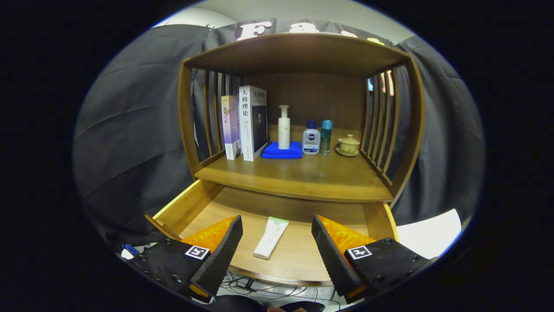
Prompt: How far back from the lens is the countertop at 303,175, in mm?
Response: 368

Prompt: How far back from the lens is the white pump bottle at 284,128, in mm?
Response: 497

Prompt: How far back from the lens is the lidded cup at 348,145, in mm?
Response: 473

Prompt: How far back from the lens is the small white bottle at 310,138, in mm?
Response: 481

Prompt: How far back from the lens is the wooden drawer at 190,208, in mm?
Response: 319

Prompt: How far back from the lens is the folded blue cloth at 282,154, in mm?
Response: 470

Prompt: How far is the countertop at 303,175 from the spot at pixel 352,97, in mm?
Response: 430

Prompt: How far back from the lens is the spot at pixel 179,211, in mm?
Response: 278

